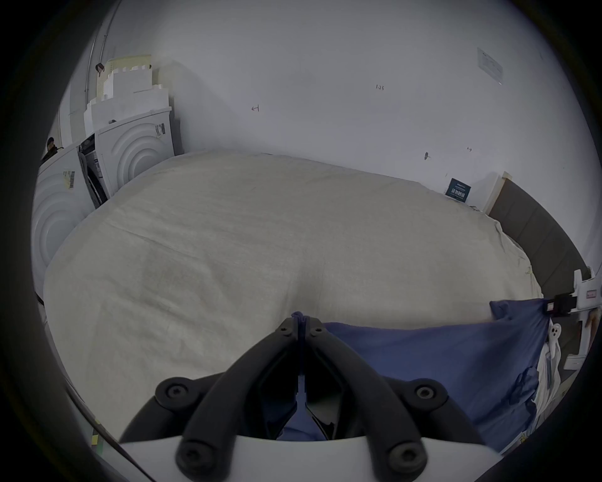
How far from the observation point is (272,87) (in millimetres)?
704

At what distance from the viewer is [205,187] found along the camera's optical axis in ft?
1.714

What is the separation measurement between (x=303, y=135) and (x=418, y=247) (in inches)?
31.81

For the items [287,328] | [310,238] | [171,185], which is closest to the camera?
[287,328]

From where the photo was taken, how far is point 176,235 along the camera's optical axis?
1.128 ft

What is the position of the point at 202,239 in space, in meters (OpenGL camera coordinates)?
(-0.214, 0.005, -0.345)

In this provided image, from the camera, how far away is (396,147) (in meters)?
0.772

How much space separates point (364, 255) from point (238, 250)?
0.843 ft

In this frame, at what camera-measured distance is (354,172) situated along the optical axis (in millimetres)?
773

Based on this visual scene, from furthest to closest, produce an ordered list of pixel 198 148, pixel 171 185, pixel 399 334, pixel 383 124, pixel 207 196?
pixel 198 148
pixel 383 124
pixel 171 185
pixel 207 196
pixel 399 334

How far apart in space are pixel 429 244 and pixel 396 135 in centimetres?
66.2

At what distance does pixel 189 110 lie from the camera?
83.4cm

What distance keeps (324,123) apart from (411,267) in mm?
820

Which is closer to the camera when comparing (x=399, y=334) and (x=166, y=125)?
(x=399, y=334)

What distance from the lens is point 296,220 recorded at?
422 mm

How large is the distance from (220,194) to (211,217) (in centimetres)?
12.7

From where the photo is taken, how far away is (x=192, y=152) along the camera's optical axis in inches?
33.28

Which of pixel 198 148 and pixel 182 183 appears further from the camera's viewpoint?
pixel 198 148

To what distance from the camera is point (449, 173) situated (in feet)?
2.465

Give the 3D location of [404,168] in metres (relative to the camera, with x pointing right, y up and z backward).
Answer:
(0.573, 0.407, -0.831)

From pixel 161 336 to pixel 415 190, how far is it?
39.55 inches

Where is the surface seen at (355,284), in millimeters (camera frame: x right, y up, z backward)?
(96, -77, -302)

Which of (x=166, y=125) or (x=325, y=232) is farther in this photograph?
(x=166, y=125)
